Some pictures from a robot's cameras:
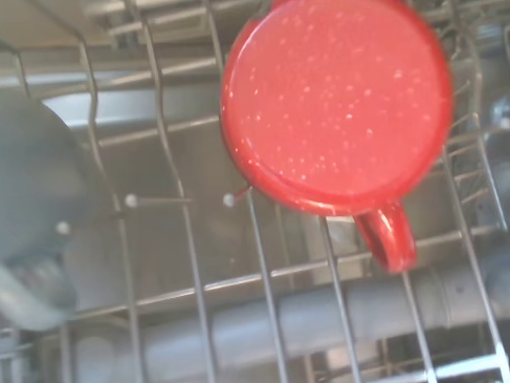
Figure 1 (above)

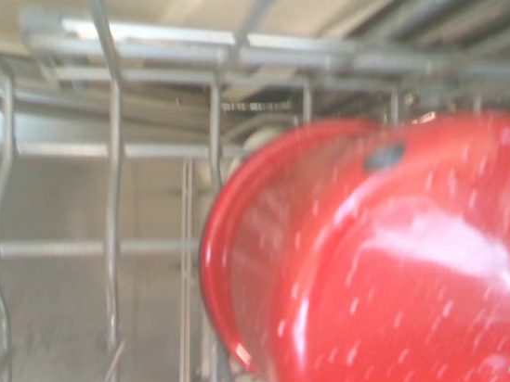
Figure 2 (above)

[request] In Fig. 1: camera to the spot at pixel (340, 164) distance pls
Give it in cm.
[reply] Maybe 22 cm.
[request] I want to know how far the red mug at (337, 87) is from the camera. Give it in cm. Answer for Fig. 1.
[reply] Roughly 22 cm.
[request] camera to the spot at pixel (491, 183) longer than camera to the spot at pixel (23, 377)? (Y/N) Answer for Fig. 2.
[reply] N
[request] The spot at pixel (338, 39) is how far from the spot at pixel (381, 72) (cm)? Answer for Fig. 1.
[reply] Best guess: 2 cm.
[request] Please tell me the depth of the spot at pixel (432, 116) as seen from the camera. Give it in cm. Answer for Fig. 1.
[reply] Depth: 22 cm.
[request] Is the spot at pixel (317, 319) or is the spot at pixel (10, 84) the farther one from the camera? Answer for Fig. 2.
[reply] The farther one is the spot at pixel (10, 84).
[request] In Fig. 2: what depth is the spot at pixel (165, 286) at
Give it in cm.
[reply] Looks like 48 cm.
